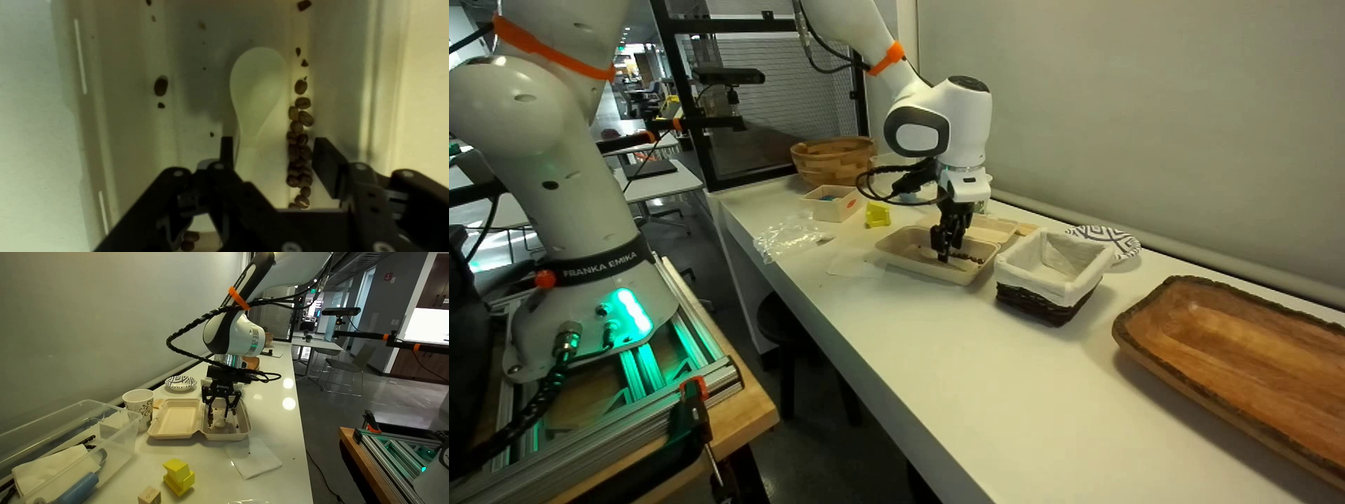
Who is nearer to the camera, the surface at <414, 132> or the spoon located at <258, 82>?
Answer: the spoon located at <258, 82>
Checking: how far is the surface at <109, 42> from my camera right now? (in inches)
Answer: 5 inches
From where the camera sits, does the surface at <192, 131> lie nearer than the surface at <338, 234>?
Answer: nope
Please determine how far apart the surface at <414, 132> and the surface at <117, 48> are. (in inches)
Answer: 9 inches
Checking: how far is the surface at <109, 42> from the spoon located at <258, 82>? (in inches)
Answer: 3 inches
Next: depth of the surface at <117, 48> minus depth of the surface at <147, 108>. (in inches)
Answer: -1 inch
